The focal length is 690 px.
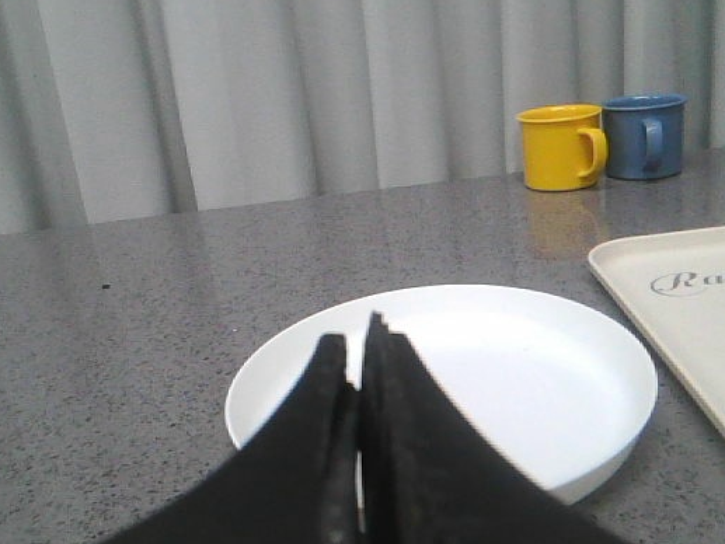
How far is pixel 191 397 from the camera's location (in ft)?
1.17

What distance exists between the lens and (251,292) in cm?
48.6

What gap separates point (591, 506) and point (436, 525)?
0.20 metres

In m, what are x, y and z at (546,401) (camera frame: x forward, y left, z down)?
(0.308, -0.081, 0.057)

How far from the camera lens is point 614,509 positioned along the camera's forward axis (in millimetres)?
242

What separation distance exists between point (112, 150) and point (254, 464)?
0.69m

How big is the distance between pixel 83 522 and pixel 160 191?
49.4 cm

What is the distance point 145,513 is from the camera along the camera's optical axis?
10.82 inches

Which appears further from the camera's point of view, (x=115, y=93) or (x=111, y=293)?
(x=115, y=93)

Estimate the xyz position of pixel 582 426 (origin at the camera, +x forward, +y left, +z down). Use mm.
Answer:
(287, -90, 63)

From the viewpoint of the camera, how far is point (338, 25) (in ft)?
2.21

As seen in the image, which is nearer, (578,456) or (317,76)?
(578,456)

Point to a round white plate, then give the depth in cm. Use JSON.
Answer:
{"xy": [534, 384], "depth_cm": 32.4}

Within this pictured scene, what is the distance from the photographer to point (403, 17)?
0.66 metres

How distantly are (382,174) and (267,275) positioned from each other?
243 millimetres

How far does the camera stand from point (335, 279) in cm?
48.8

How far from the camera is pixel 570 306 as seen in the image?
0.35m

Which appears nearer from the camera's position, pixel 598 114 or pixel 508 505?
pixel 508 505
